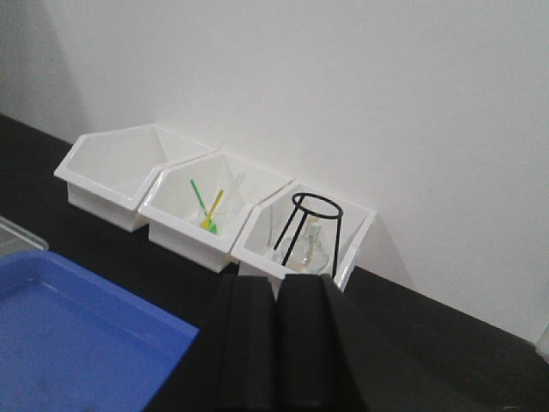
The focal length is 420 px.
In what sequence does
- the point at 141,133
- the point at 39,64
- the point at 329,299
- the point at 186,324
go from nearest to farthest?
1. the point at 329,299
2. the point at 186,324
3. the point at 141,133
4. the point at 39,64

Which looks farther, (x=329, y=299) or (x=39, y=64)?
(x=39, y=64)

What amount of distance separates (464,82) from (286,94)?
11.02 inches

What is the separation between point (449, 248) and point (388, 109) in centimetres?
25.1

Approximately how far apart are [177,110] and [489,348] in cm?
67.1

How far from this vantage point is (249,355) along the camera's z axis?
0.08 meters

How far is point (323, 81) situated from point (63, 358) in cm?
53.8

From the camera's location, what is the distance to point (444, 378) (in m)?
0.56

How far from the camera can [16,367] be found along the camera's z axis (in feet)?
1.31

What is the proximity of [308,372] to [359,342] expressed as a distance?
1.2 centimetres

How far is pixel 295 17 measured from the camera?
699mm

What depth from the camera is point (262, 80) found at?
0.75 metres

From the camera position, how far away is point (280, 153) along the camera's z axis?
2.525ft

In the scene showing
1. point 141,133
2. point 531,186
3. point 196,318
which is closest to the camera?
point 196,318

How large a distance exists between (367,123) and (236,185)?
10.54 inches

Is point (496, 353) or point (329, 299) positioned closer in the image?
point (329, 299)

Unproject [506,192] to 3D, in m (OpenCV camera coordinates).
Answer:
(0.349, 0.001, 0.655)

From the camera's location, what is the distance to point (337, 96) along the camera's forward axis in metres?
0.71

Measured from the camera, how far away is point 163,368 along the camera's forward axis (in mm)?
441

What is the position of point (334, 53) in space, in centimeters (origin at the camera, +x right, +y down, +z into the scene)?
(9.2, -22.5, 69.3)

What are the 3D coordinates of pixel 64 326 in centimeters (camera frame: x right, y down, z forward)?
(-22.9, 14.5, 45.8)

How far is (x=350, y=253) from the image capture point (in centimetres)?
56.7

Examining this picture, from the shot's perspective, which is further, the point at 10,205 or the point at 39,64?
the point at 39,64
